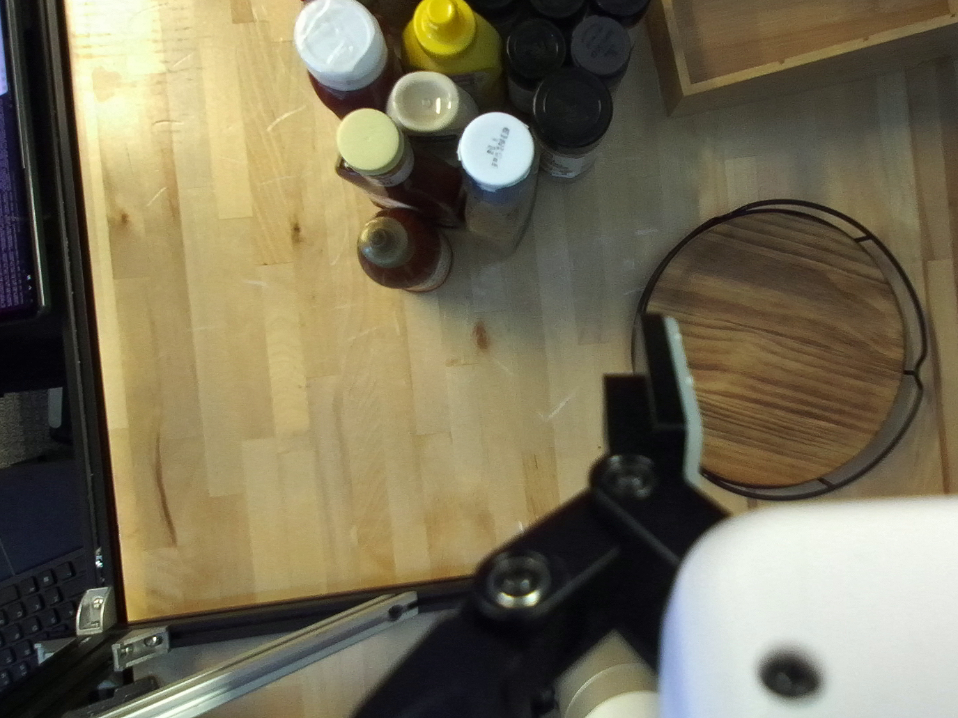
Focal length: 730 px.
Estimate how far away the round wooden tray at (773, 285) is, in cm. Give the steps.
Actual size ≈ 24.8 cm
Edges: (742, 209), (846, 482)
Apparent size = √((846 - 742)² + (482 - 209)²) = 292 px
Distance from the camera = focal length × actual size / apparent size = 730 × 24.8 / 292 = 62.0 cm
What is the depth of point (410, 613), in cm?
58.4
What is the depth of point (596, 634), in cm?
10.3
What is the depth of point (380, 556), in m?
0.609
